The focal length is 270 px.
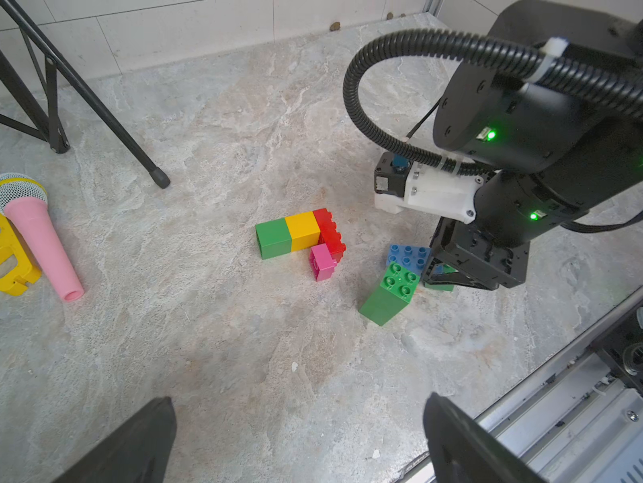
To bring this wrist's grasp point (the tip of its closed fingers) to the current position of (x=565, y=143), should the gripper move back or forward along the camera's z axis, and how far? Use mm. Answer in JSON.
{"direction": "forward", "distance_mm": 68}

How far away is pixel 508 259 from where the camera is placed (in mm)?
236

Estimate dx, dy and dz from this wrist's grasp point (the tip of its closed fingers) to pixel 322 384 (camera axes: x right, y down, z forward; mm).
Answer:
(7, 84, 181)

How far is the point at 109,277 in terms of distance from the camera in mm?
296

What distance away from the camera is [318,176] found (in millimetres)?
413

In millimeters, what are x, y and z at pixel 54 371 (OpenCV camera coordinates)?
(-268, 122, 243)

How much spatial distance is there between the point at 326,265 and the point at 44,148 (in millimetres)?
454

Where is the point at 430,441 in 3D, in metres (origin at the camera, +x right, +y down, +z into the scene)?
(0.035, 0.062, 0.089)

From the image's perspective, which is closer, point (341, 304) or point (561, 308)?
point (341, 304)

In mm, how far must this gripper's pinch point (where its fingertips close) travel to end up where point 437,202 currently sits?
190

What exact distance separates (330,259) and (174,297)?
0.185m

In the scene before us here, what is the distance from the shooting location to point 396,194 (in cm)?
24.0

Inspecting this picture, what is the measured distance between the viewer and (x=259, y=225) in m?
0.326

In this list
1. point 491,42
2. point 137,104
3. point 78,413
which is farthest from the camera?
point 137,104

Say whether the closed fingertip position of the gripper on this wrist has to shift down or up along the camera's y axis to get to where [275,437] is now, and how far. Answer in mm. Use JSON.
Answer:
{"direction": "down", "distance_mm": 120}

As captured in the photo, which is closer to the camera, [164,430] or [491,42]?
[164,430]

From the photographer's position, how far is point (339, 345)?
0.295m

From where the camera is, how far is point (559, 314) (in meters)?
0.354

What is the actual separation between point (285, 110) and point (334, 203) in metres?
0.202

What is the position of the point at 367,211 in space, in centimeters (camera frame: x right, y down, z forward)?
(6.3, -3.8, 39.1)

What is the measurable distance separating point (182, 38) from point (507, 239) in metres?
0.631

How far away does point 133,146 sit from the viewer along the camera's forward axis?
32.9cm

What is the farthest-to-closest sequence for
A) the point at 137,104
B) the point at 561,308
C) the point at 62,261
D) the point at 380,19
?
the point at 380,19, the point at 137,104, the point at 561,308, the point at 62,261

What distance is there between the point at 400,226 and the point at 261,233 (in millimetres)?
193

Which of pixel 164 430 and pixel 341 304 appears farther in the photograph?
pixel 341 304

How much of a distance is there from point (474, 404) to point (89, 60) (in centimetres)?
76.1

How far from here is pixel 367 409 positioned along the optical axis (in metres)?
0.269
